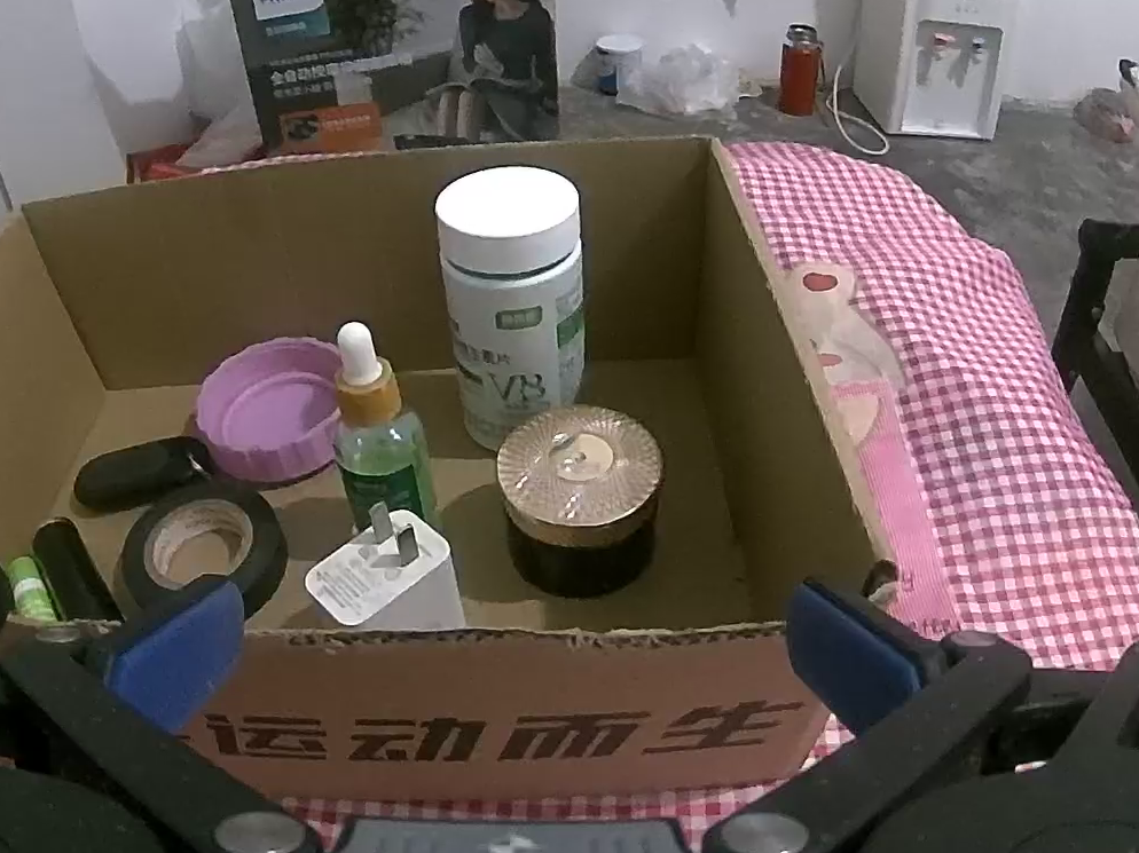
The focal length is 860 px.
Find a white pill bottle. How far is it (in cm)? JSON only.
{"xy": [512, 302], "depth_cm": 30.3}
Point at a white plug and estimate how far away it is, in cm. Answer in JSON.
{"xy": [385, 584], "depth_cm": 25.2}
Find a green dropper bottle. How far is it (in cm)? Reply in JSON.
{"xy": [376, 444], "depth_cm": 28.3}
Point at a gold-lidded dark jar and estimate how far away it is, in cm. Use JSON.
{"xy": [578, 504], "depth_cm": 27.9}
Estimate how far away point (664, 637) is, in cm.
17.1
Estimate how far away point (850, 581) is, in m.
0.184
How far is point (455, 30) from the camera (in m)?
1.104
